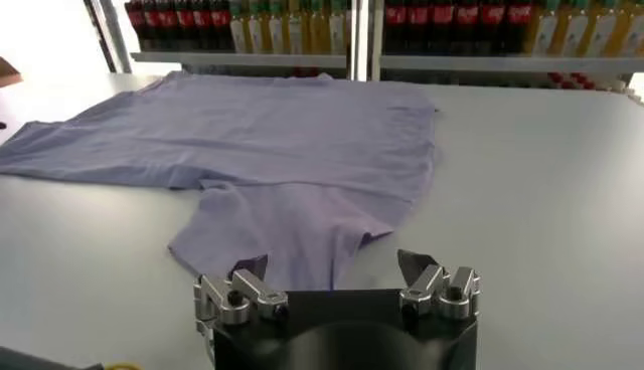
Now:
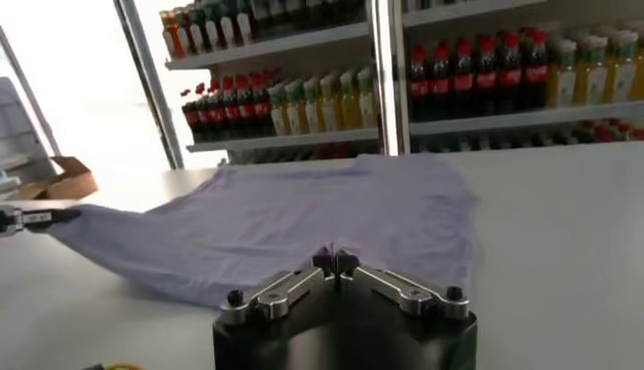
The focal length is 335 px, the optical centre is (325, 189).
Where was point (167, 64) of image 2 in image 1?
out of view
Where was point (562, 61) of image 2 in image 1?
[547, 4]
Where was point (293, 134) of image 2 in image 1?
[254, 52]
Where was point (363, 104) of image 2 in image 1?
[334, 26]
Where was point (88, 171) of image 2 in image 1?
[16, 73]
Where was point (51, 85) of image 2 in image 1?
out of view
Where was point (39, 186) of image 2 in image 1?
out of view
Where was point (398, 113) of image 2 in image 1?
[371, 42]
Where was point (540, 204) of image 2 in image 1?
[501, 143]
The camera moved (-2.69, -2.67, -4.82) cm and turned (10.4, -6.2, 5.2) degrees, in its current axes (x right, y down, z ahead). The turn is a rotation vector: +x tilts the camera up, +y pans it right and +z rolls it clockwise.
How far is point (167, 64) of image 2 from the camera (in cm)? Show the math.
In image 1: out of view, so can't triangulate
Depth by eye: about 141.5 cm
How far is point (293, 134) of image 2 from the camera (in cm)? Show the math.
In image 1: (254, 52)
Lens distortion: small
Corrected for the turn = (254, 52) rotated by (-10.4, 6.2, -5.2) degrees = (285, 125)
Disparity in y = 125 - 134 = -9 px, too small to triangulate
Depth by eye: about 134.5 cm
